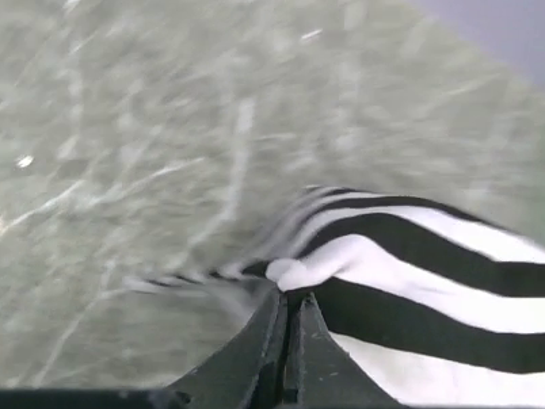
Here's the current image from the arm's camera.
Quick one: the spot at pixel <193, 129> or the spot at pixel <488, 213>, which is farther out from the camera? -> The spot at pixel <488, 213>.
From the camera, how far is the spot at pixel <19, 214>, in cm? -> About 35.4 centimetres.
Which sits further from the lens, the spot at pixel <117, 217> or the spot at pixel <449, 164>? -> The spot at pixel <449, 164>.
Say the depth of the spot at pixel <21, 130>. [cm] -> About 36.0 centimetres.
Based on this photo, what's the distance between the spot at pixel <449, 164> and the spot at pixel <193, 129>, in cm? -> About 27.1 centimetres.
What's the camera's distance to the spot at pixel <411, 176>, in cm? -> About 51.1 centimetres.
